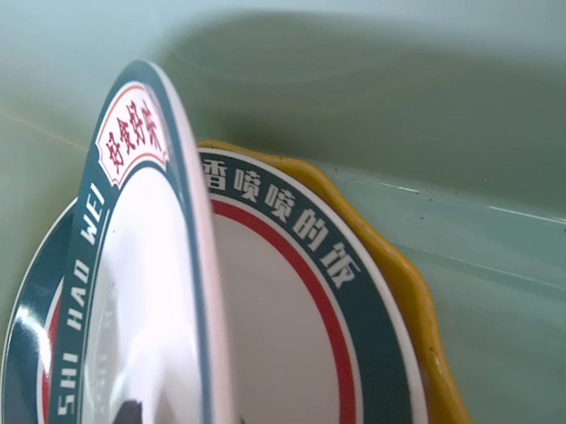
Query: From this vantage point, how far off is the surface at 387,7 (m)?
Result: 0.087 m
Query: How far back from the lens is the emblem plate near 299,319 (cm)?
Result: 16.3 cm
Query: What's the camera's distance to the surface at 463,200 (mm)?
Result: 180 mm
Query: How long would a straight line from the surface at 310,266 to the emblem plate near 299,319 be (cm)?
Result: 2.0 cm
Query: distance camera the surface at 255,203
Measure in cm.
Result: 16.7 cm
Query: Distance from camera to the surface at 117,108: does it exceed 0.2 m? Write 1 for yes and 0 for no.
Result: 0
